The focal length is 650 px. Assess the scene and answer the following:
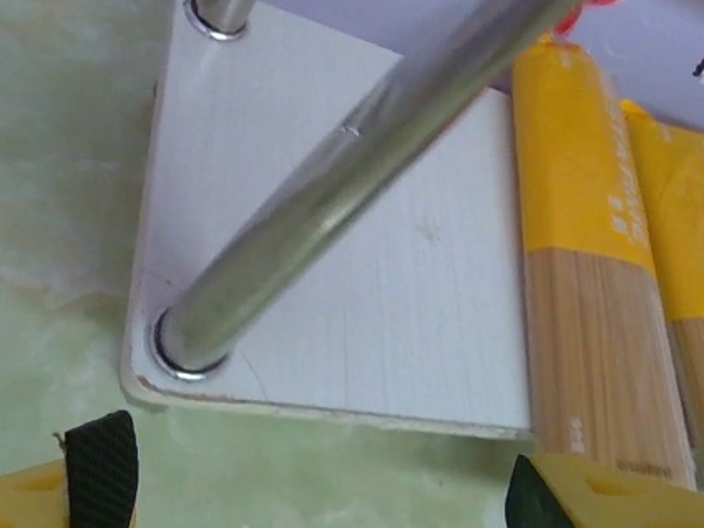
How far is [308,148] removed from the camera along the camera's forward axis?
292 millimetres

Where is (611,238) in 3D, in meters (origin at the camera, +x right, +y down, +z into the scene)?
(0.130, -0.013, 0.333)

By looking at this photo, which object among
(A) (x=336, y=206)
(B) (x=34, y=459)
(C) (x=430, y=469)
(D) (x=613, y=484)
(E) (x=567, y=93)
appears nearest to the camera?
(D) (x=613, y=484)

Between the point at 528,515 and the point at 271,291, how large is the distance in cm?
9.2

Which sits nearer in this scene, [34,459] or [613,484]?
[613,484]

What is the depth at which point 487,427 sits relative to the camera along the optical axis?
28.0 centimetres

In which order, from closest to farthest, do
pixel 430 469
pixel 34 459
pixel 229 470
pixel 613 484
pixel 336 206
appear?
pixel 613 484 < pixel 336 206 < pixel 34 459 < pixel 229 470 < pixel 430 469

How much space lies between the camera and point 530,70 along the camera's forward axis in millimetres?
380

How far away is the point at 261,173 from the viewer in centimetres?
27.3

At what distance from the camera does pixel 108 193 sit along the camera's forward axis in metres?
0.31

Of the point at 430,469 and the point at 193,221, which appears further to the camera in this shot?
the point at 430,469

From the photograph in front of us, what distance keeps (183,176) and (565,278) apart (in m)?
0.18

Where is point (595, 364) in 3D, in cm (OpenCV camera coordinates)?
(10.6, 4.4, 29.2)

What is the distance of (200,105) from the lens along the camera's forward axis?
0.27 meters

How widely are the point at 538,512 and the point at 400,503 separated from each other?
24.5 cm

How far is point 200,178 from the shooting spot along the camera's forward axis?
0.846ft

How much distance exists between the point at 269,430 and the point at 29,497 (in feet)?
0.76

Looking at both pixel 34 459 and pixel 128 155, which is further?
pixel 128 155

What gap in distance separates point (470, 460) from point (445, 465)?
0.055ft

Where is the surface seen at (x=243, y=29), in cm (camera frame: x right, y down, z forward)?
(-5.1, -11.1, 30.1)

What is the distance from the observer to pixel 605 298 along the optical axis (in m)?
0.31

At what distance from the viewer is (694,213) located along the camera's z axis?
0.39m

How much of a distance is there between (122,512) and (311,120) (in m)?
0.23
